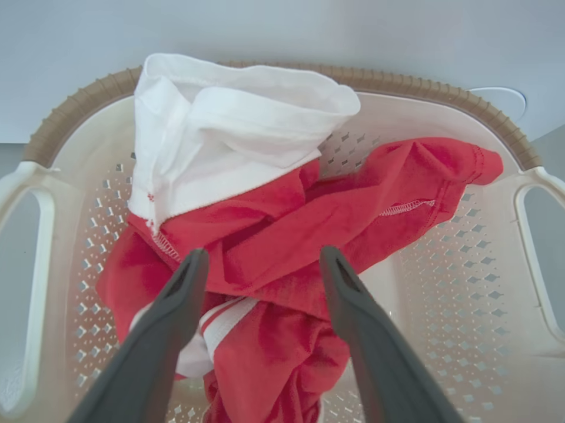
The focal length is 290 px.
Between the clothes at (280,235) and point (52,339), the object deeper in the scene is the clothes at (280,235).
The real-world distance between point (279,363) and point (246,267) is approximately 6 cm.
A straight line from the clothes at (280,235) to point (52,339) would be 13 cm long.
